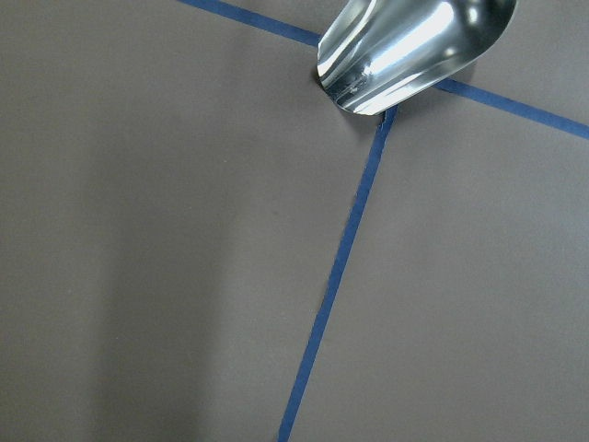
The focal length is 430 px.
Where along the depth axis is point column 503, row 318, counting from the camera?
It's about 35.5 cm away.
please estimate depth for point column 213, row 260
34.4 cm or so.
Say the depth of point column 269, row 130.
I'd say 33.6 cm.
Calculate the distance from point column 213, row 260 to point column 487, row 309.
Approximately 23.0 cm.
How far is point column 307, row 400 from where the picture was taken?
It's 35.6 cm away.
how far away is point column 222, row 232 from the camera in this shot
34.2 cm, roughly.
